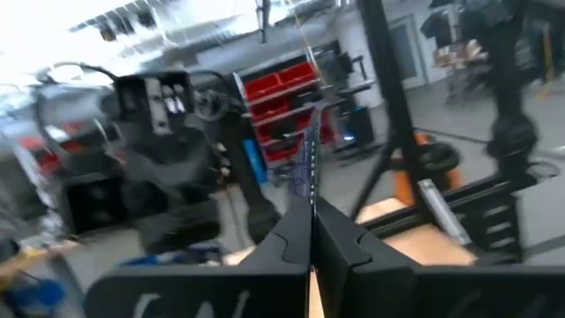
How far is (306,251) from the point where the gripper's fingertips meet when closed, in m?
0.044

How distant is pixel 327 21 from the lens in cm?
456.8

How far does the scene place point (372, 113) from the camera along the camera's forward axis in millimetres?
4173

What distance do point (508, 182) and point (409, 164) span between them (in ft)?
0.872

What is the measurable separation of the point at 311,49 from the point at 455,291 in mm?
4910

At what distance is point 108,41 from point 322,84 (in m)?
3.201

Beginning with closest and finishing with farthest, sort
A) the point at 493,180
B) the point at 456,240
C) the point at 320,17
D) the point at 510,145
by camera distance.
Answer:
the point at 456,240 → the point at 510,145 → the point at 493,180 → the point at 320,17

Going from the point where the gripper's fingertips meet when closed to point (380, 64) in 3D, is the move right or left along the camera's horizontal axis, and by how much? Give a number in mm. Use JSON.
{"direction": "right", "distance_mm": 189}

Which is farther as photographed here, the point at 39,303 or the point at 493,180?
the point at 39,303

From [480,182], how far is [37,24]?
15.690ft

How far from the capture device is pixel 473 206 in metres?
0.669

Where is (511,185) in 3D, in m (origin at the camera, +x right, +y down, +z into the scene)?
(0.546, 0.058, 0.680)

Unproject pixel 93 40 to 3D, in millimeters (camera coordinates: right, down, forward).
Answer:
(-2720, -1723, 4011)

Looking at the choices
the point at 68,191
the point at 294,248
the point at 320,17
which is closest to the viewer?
the point at 294,248

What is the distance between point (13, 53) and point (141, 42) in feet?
4.825

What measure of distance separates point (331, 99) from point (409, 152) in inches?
150.52

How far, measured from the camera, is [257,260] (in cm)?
6.1

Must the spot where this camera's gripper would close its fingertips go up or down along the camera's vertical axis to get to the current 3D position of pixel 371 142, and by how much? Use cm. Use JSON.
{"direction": "up", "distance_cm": 29.5}

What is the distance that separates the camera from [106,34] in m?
4.069

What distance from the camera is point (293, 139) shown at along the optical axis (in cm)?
448.3

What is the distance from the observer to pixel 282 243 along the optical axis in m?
0.069

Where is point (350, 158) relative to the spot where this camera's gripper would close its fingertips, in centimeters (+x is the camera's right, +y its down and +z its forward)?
(94.7, -6.4, 403.7)

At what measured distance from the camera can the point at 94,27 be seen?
13.119ft

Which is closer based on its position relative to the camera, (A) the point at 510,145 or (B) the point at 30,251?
(A) the point at 510,145

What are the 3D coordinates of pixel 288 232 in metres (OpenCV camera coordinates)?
(0.001, 0.018, 0.074)

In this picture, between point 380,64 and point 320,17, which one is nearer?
point 380,64

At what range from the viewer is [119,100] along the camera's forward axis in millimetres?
213
